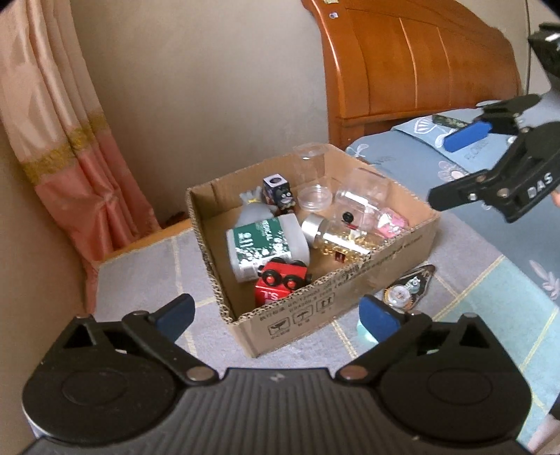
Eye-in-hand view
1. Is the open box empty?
No, there are several items in it.
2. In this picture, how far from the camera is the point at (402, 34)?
67.5 centimeters
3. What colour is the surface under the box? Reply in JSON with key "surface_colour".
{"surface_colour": "grey"}
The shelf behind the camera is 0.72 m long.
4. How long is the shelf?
The shelf is 0.72 m long.
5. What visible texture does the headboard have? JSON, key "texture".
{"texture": "wood grain"}
